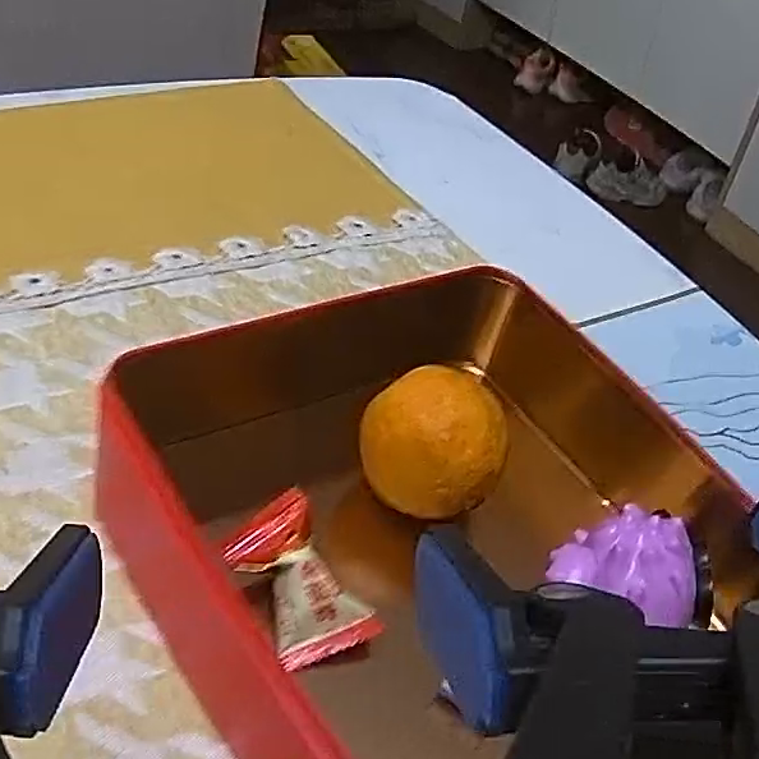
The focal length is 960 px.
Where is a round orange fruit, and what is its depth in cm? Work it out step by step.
Position in the image: (436, 437)
Endpoints: (359, 442), (507, 442)
Size in pixels = 507 - 359 = 148 px
Actual size ≈ 5.2 cm
Distance from the camera = focal length × actual size / size in pixels = 960 × 5.2 / 148 = 33.7 cm
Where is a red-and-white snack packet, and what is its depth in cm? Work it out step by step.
Position in the image: (322, 622)
Endpoints: (254, 517), (337, 652)
Size in pixels = √((337 - 254)² + (652 - 517)²) = 158 px
Actual size ≈ 5.2 cm
Distance from the camera = focal length × actual size / size in pixels = 960 × 5.2 / 158 = 31.6 cm
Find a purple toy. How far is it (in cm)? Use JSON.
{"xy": [635, 552], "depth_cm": 28.9}
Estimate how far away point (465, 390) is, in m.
0.326
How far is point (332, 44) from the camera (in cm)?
262.4
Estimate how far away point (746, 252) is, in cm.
202.0
